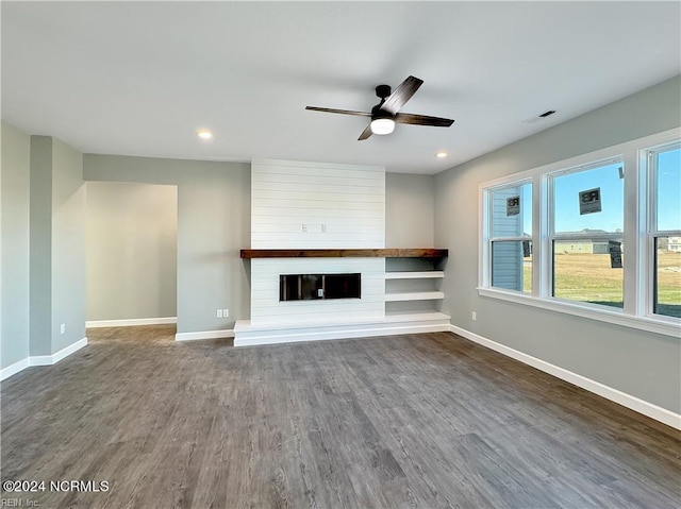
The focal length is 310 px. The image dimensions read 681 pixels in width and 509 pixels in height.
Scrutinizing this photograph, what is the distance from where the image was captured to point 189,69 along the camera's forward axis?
226 cm

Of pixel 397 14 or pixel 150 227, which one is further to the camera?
pixel 150 227

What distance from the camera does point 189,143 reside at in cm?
394

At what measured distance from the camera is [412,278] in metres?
5.55

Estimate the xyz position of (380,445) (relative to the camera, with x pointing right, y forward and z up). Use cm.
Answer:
(28, 216, -133)

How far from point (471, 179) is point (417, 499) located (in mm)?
4175

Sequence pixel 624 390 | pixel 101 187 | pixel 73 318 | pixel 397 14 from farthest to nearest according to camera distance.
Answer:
1. pixel 101 187
2. pixel 73 318
3. pixel 624 390
4. pixel 397 14

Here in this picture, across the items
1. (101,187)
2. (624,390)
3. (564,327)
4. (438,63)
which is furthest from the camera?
(101,187)

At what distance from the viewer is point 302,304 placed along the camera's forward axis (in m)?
4.87

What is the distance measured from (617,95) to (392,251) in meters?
3.15

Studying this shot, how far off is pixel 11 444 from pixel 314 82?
11.1 feet

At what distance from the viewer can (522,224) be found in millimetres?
3971

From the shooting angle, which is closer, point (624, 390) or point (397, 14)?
point (397, 14)

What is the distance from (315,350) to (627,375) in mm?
3237

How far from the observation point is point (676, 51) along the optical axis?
2.05 meters

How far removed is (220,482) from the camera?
71.2 inches

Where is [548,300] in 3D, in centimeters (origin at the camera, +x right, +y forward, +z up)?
(233, 348, -51)

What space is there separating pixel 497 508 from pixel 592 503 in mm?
532

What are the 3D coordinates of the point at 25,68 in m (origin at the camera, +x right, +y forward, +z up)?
(-2.27, 2.23, 1.34)

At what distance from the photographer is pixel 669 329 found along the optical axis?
94.0 inches

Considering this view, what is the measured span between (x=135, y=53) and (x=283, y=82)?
989 millimetres

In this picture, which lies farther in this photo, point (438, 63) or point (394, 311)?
point (394, 311)

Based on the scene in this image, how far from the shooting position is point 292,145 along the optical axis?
13.1 ft
